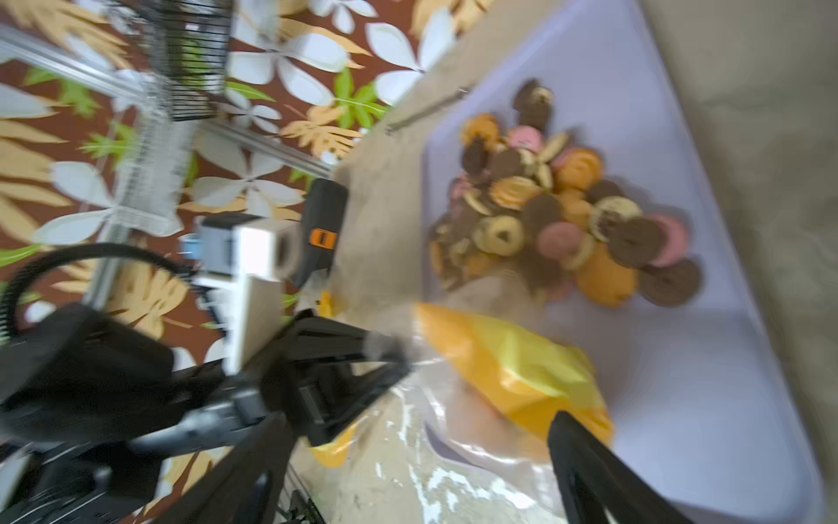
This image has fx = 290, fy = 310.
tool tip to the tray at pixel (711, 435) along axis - 4 cm
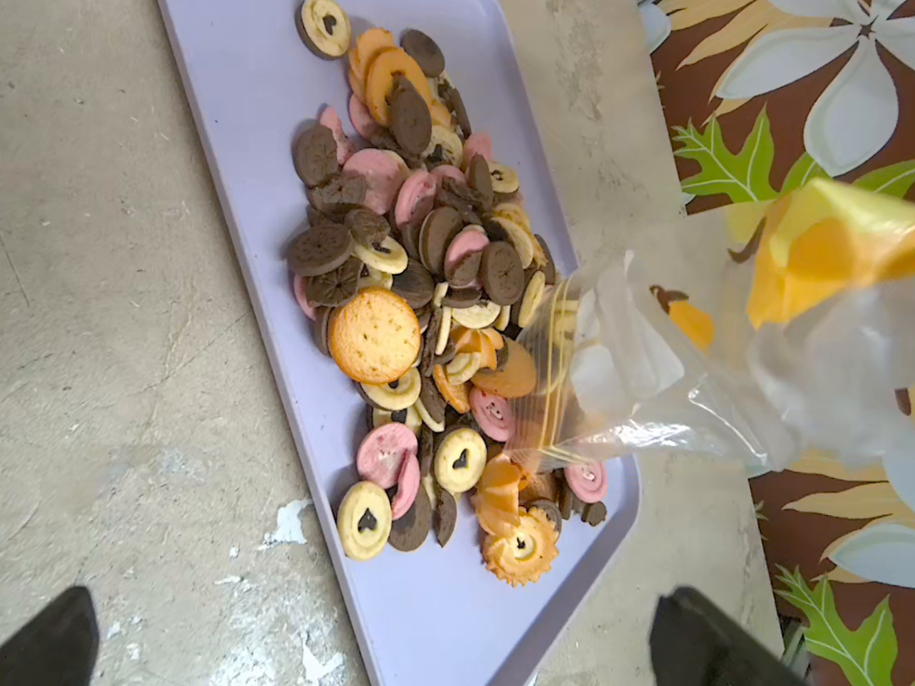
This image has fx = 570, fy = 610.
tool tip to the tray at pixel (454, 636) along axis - 12 cm
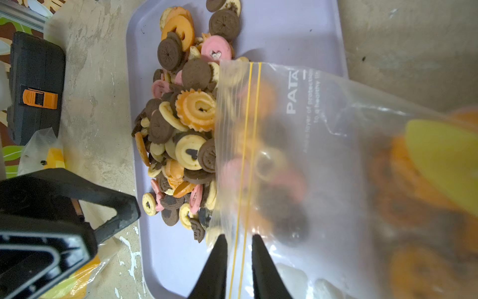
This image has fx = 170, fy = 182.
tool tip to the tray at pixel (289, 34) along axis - 11 cm
